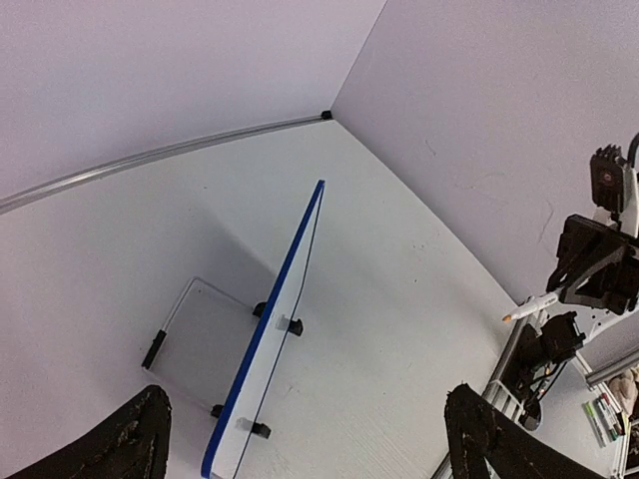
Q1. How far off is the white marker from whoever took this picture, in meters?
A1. about 0.210 metres

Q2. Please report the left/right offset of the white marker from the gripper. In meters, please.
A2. right by 0.165 metres

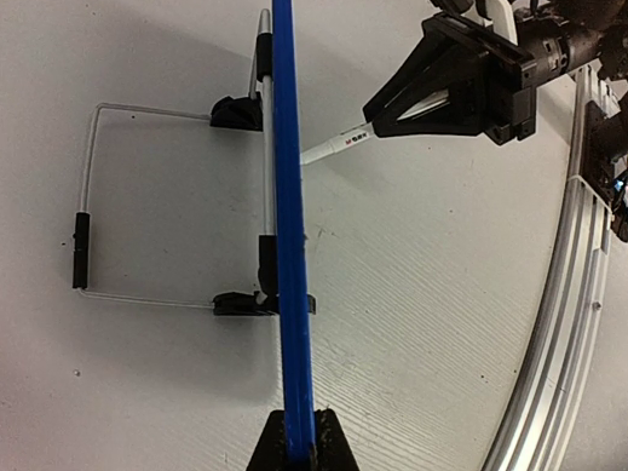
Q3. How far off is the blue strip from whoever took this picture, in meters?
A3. about 0.087 metres

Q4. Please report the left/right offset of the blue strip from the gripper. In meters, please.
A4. left by 0.004 metres

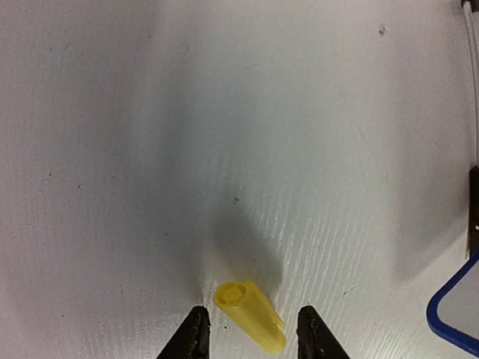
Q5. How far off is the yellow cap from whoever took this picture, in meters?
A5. about 0.092 metres

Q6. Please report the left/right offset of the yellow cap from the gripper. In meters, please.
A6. left by 0.006 metres

